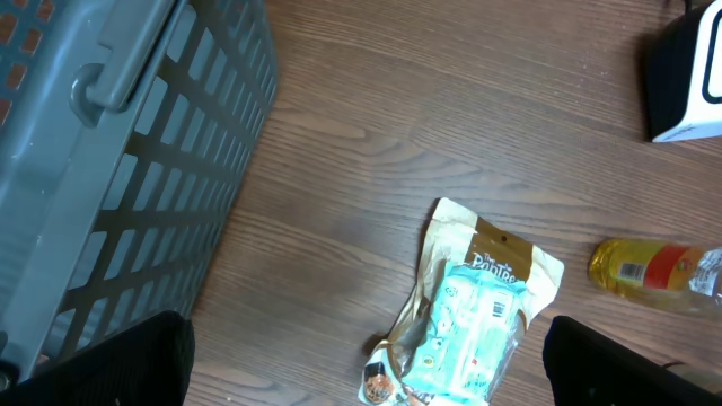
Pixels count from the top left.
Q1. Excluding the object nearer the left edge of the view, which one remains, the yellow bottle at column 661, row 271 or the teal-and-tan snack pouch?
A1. The yellow bottle

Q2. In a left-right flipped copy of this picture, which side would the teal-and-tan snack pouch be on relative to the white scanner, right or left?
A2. Right

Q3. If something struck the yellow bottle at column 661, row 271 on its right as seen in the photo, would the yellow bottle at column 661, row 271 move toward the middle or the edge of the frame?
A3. The middle

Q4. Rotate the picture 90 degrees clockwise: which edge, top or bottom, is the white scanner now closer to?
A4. Bottom

